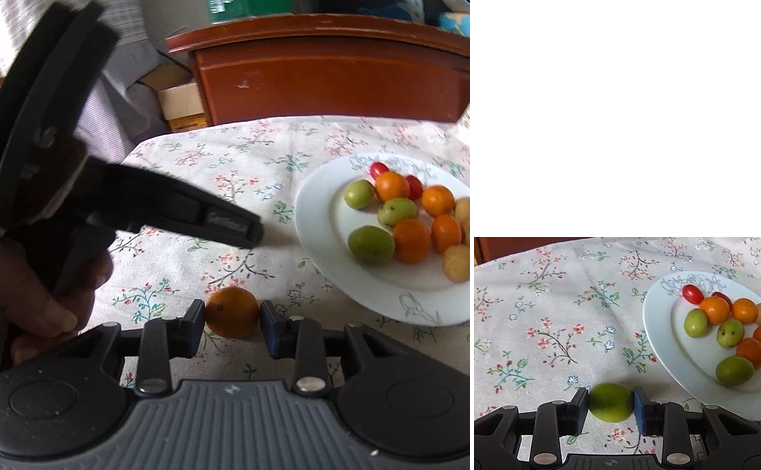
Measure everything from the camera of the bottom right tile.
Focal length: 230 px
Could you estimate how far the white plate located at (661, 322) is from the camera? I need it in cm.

21.5cm.

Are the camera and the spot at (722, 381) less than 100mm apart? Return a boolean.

False

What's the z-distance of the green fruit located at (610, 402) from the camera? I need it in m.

0.143m.

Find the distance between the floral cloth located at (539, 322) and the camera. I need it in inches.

8.5in.

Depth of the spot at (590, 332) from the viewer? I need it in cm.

21.4cm.

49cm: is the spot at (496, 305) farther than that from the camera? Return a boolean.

False

